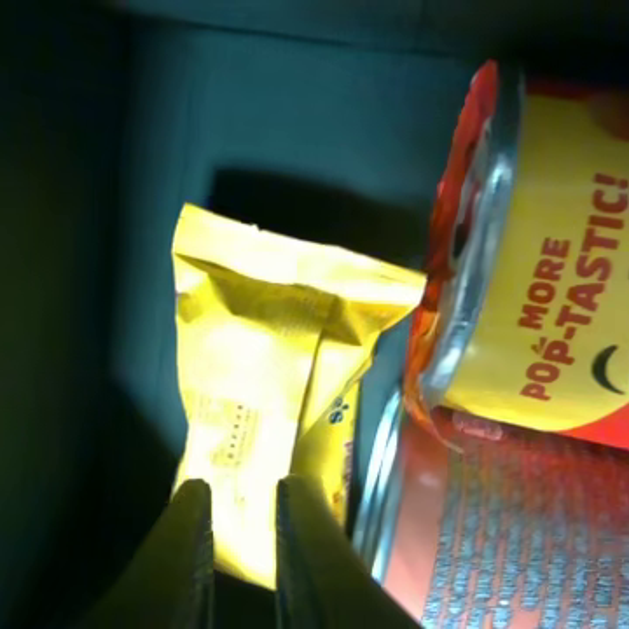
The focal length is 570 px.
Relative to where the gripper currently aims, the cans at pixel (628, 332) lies 2.3 in right and 1.3 in up.
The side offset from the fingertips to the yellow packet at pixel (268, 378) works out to 0.3 in right.
